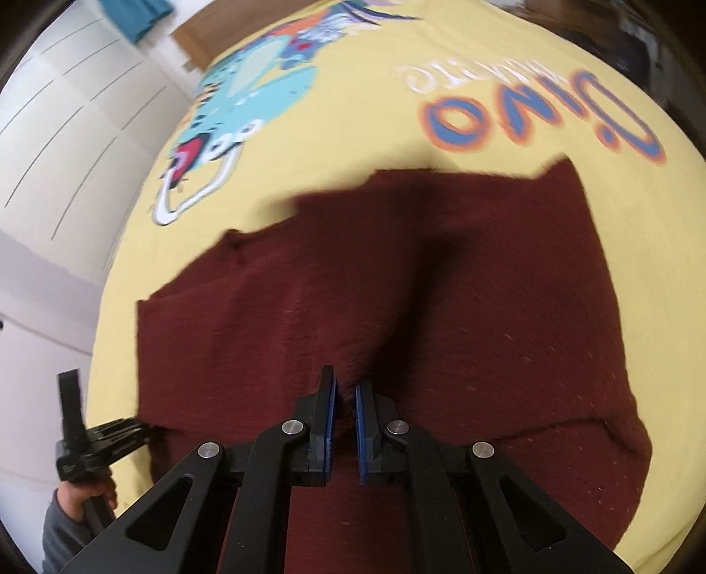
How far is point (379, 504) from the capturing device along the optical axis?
12.8 centimetres

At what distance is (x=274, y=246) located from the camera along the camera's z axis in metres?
0.245

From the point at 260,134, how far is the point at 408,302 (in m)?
0.411

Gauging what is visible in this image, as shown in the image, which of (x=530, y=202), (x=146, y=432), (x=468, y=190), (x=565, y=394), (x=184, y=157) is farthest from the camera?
(x=184, y=157)

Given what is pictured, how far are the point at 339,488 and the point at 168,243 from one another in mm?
441

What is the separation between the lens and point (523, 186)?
15.9cm

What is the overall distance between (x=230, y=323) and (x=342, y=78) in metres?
0.460

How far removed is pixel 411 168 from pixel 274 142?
0.244m

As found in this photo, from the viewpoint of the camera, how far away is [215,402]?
0.206 metres

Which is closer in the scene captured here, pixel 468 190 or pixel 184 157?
pixel 468 190

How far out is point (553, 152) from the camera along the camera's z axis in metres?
0.177

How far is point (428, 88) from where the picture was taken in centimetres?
27.3

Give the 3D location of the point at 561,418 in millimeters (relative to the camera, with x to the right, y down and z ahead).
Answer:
(126, 68, 114)

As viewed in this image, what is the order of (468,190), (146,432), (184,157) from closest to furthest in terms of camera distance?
(468,190)
(146,432)
(184,157)

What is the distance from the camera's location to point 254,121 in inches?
16.91

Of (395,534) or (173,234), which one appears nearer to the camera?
(395,534)

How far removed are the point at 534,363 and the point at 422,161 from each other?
0.200 meters

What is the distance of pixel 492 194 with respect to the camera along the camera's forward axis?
17.4 centimetres

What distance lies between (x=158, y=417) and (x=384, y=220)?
0.976 ft

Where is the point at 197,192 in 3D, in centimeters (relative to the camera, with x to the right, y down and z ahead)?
(-26.7, -19.6, 39.9)

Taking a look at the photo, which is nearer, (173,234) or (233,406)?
(233,406)

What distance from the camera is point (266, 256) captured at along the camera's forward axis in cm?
24.3

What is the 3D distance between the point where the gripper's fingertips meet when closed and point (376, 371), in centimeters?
2.8

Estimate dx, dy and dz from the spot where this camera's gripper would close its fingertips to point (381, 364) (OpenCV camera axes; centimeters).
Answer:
(1.8, -0.2, 2.5)

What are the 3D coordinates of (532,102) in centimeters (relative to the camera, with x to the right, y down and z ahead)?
(22.0, -24.1, 20.2)

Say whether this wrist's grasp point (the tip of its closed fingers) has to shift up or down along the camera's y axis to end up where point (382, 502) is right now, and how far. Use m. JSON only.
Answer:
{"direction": "down", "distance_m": 0.079}

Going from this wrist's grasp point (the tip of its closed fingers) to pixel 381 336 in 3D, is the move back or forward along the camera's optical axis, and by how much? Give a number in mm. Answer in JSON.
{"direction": "forward", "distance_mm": 25}
